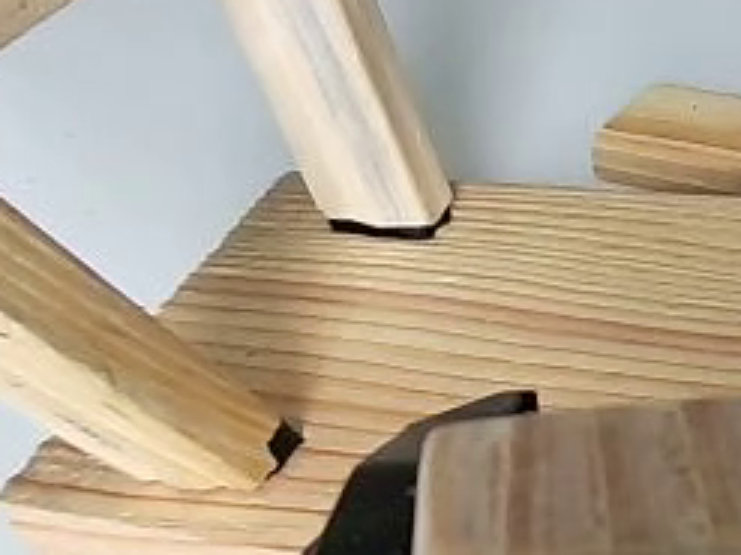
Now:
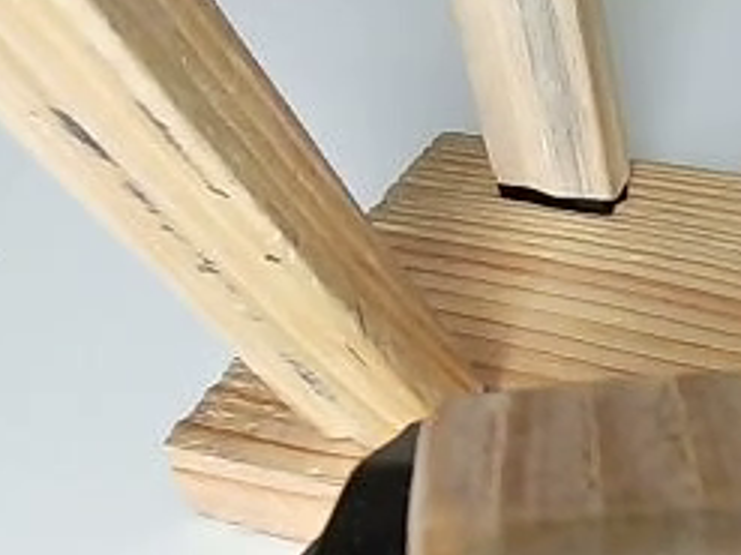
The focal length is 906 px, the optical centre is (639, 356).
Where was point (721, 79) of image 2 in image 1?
[567, 90]
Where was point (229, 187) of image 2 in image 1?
out of view
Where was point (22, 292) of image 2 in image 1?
out of view
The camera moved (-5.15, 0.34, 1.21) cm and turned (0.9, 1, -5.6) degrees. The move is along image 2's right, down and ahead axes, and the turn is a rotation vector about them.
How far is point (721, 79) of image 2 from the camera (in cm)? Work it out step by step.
Match in image 1: (567, 90)
Lens distortion: small
Without the rotation = (567, 90) rotated by (-0.9, -1, 5.6) degrees = (577, 99)
Disparity in x = 577 − 721 = -144 px
Pixels from centre = 577 − 639 = -62 px
Depth = (focal length × move right − pixels from centre × move ahead) ÷ disparity = (906 × (-5.15) − (-62) × 1.21) ÷ (-144) = (-4665.9 − (-75.02)) ÷ (-144) = -4590.88 ÷ (-144) = 31.9 cm
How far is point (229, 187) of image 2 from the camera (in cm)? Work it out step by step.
Match in image 1: out of view, so can't triangulate
Estimated depth ≈ 13.0 cm
